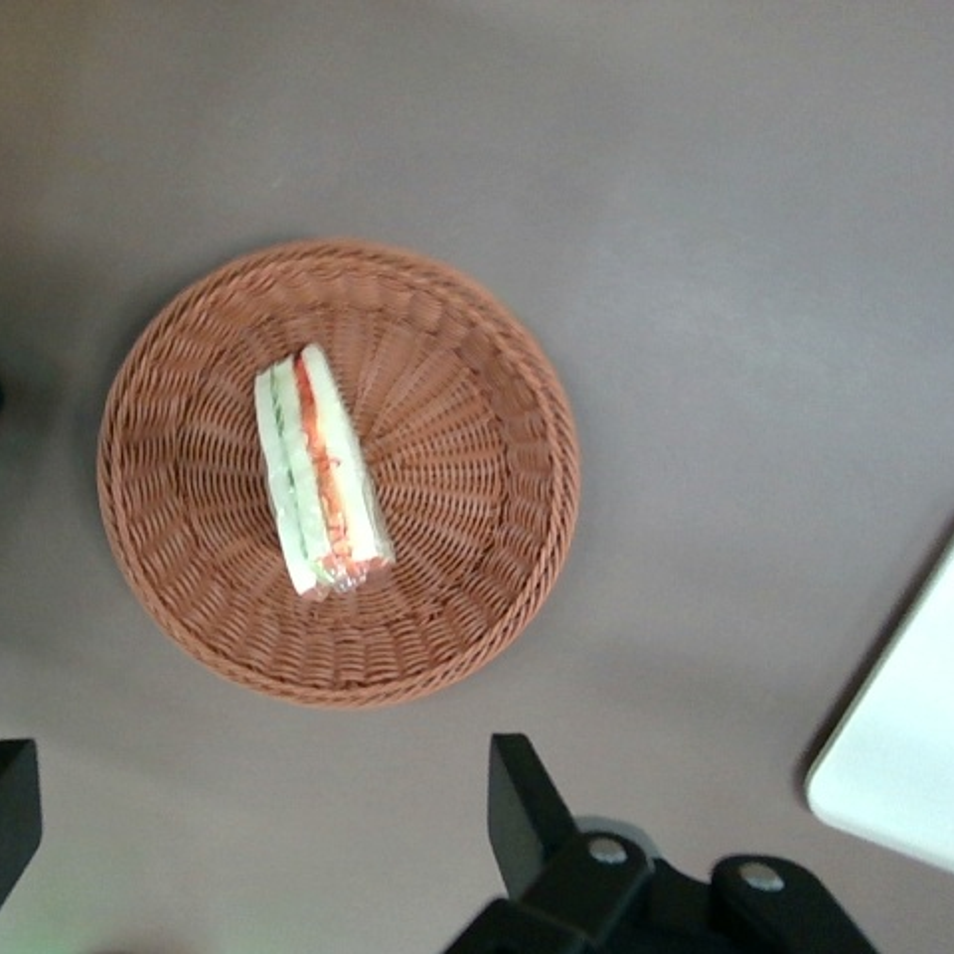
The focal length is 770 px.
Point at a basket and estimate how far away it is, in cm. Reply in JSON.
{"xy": [456, 402], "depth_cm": 49.3}
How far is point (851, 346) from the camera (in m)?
0.489
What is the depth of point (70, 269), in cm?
49.8
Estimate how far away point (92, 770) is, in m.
0.591
